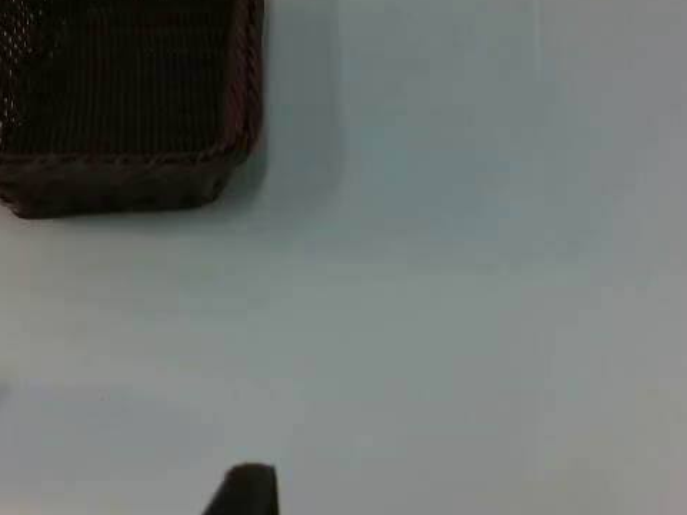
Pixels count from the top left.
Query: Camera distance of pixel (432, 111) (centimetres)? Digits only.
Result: 61.5
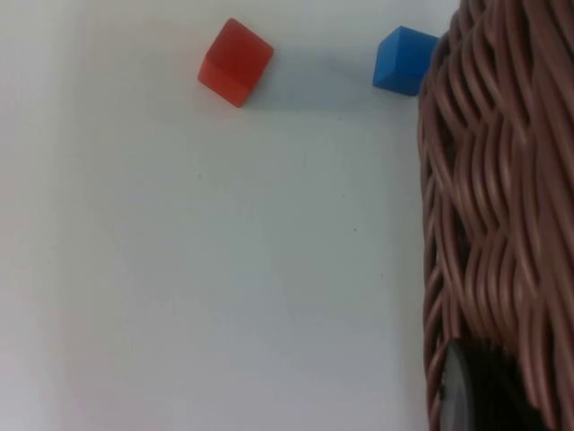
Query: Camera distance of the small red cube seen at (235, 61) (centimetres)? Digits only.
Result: 29.2
